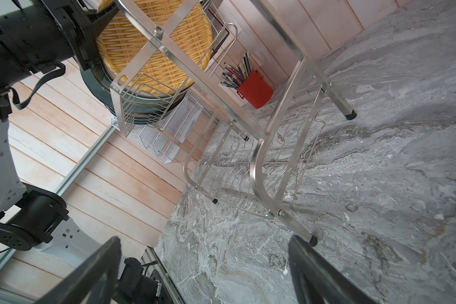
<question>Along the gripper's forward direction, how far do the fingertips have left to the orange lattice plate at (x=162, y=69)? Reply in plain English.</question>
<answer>252 mm more.</answer>
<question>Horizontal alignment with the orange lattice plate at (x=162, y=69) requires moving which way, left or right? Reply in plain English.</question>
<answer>Left, I think.</answer>
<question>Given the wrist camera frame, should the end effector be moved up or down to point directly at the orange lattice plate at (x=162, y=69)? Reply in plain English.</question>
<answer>Up, in the image.</answer>
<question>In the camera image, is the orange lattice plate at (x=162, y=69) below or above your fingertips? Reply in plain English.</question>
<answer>In the camera image, the orange lattice plate at (x=162, y=69) is above the fingertips.</answer>
